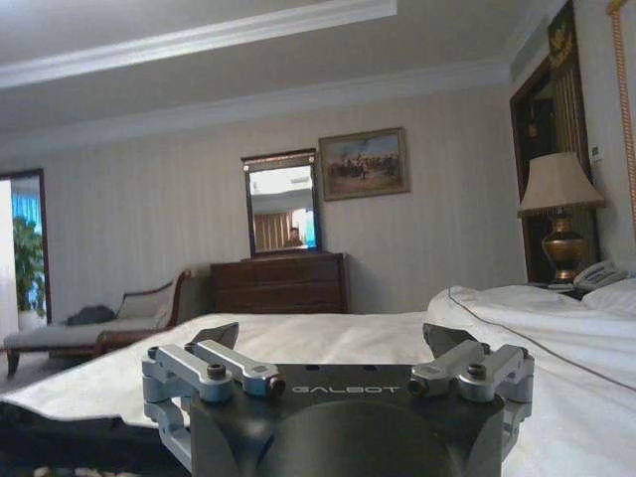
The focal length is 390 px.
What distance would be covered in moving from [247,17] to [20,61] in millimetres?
1848

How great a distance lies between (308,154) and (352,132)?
17.98 inches

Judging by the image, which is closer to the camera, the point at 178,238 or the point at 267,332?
the point at 267,332

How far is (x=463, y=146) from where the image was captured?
11.395ft

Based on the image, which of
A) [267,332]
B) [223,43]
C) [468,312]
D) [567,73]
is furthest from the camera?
[223,43]

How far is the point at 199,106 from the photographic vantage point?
389.8 cm

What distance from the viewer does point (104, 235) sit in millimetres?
4074

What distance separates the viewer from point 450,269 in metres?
3.462

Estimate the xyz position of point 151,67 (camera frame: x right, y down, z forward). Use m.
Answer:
(-1.266, -1.385, 3.074)

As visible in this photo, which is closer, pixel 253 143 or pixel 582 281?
pixel 582 281

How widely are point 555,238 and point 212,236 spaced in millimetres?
2902

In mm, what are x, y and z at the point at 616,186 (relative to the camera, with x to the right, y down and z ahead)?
(1565, -284, 1978)

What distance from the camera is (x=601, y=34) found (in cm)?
200.4

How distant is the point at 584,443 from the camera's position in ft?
1.218

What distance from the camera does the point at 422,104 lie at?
354.4 centimetres

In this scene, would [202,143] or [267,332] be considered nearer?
[267,332]

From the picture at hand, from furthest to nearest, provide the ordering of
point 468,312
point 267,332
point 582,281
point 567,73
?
point 567,73
point 582,281
point 267,332
point 468,312

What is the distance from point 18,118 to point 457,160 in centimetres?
421.8

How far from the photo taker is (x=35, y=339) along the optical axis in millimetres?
3420

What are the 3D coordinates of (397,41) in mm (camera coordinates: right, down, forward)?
(664, -1557, 3008)

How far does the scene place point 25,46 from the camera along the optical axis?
2.843 metres

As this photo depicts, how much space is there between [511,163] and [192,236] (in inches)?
120.25

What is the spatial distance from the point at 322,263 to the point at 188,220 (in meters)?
1.571
